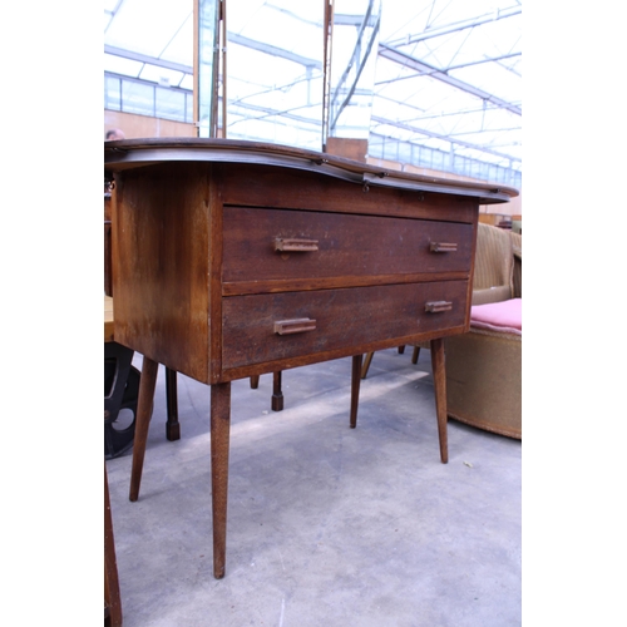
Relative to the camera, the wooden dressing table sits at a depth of 6 ft.
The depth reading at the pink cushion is 9 ft.
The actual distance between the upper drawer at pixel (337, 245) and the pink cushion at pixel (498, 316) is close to 4 ft.
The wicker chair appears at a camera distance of 9 ft.
